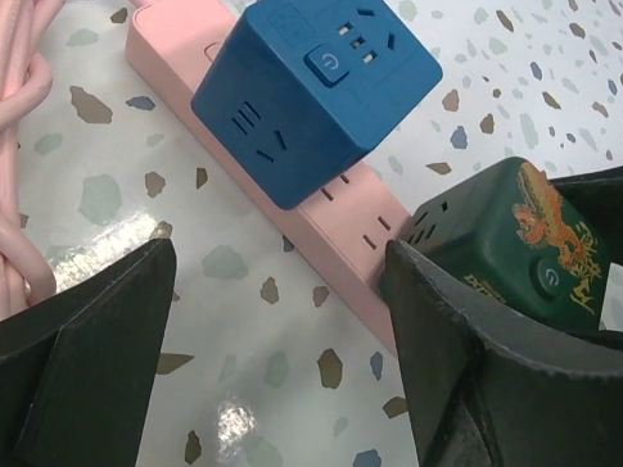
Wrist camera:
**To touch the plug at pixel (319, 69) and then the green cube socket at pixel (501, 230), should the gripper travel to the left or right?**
right

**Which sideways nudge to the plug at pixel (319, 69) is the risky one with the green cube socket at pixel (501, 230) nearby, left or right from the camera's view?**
right

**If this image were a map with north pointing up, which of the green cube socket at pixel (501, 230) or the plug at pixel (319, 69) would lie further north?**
the plug

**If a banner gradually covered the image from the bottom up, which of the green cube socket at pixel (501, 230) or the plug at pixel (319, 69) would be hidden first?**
the green cube socket

